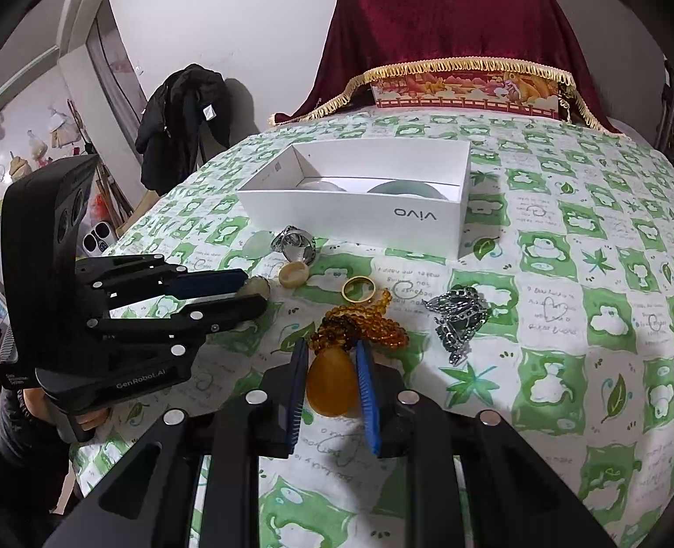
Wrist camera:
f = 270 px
### Estimate the distance from the camera to the surface at column 375, row 404. Use a full sentence.
The camera sees the surface at column 375, row 404 at a depth of 3.0 in.

### Estimate the distance from the camera to the surface at column 147, row 167. Use a full sentence.
The camera sees the surface at column 147, row 167 at a depth of 33.6 in.

### Estimate the distance from the camera to the surface at column 467, row 469. Use a full sentence.
The camera sees the surface at column 467, row 469 at a depth of 2.2 in.

### Estimate the distance from the camera to the surface at column 260, row 392. Use a full sentence.
The camera sees the surface at column 260, row 392 at a depth of 3.0 in.

